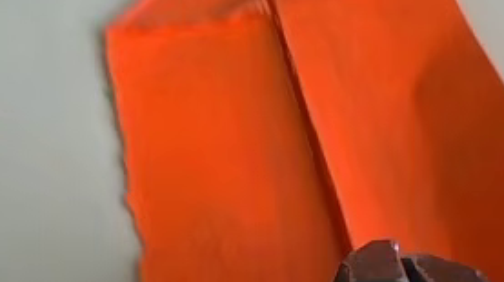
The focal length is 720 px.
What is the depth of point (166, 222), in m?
0.123
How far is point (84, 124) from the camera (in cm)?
13.1
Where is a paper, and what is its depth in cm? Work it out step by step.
Location: (310, 115)
Edges: (128, 195), (469, 31)
Size in the image = sqrt((469 - 128)^2 + (195 - 31)^2) = 378 px
Actual size ≈ 7.3 cm
Distance = focal length * actual size / size in the image = 720 * 7.3 / 378 = 13.9 cm
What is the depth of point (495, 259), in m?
0.121
